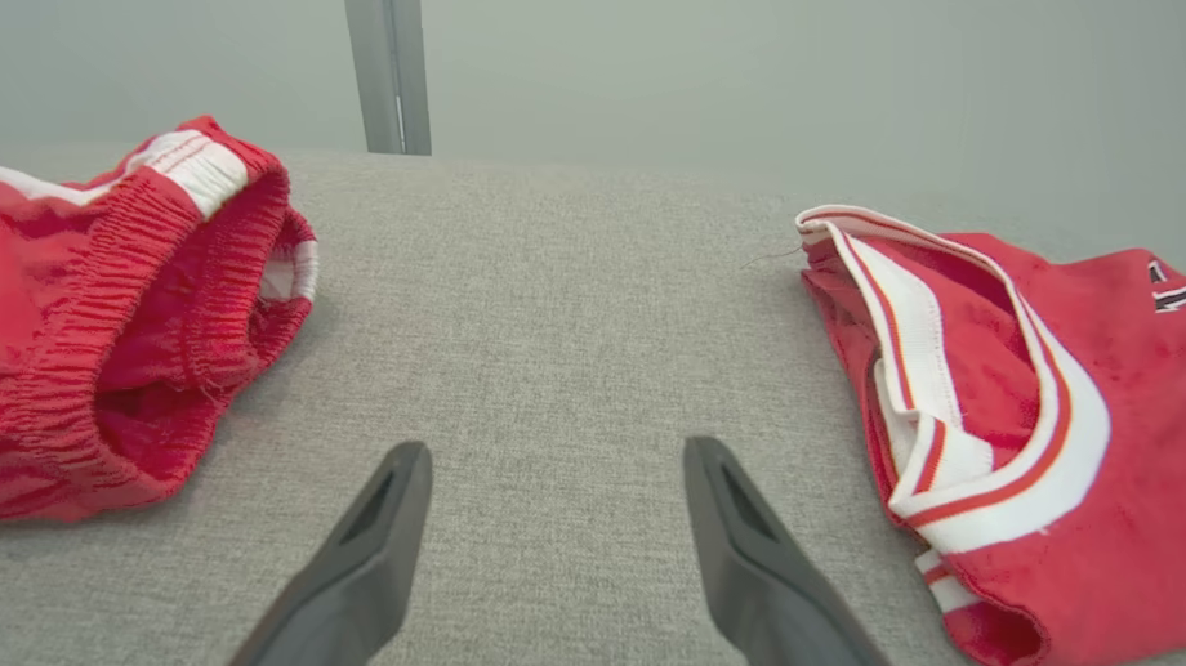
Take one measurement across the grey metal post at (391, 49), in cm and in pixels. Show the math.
Physical size ≈ 7.3 cm
Endpoints: (352, 53), (423, 47)
Size in the image = √((423 − 352)² + (53 − 47)²) = 71 px
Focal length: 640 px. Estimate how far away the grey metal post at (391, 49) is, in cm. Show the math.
Depth = focal length × physical size ÷ size in the image = 640 × 7.3 ÷ 71 = 65.8 cm
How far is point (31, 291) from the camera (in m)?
0.161
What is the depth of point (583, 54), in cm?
63.9
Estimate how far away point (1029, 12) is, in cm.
57.7
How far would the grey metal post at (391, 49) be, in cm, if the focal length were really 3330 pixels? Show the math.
Depth = focal length × physical size ÷ size in the image = 3330 × 7.3 ÷ 71 = 342.4 cm
